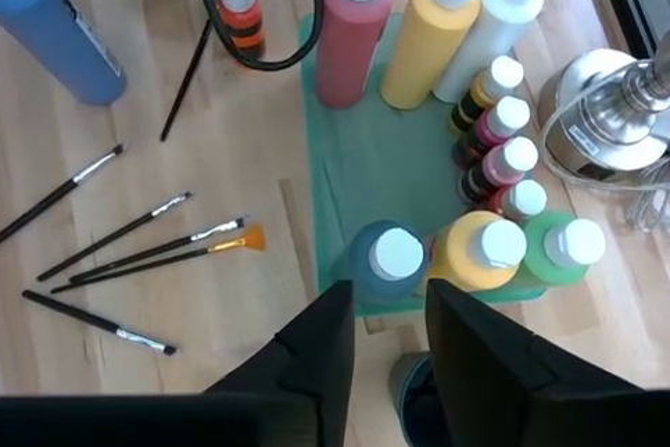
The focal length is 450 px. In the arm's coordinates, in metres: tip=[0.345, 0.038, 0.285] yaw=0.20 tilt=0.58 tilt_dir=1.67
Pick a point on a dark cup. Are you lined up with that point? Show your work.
Dark cup: at (418, 396)
Spot straight below the gripper: (345, 318)
Error right in the image ≈ 0.061 m
Error up in the image ≈ -0.063 m
Image right, in the arm's axes = (cos(yaw), sin(yaw)) = (cos(0.20), sin(0.20)) = (0.980, 0.199)
Image up, in the arm's axes = (-sin(yaw), cos(yaw)) = (-0.199, 0.980)
Move = error right × image right + error up × image up = 0.061 × (0.980, 0.199) + (-0.063) × (-0.199, 0.980) = (0.072, -0.050) m
Target = tip + move = (0.345, 0.038) + (0.072, -0.050) = (0.417, -0.012) m
Length of the move = √(0.072² + (-0.050)²) = 0.088 m
Lined up (within 0.02 m)? 0.088 ≥ 0.02, so no
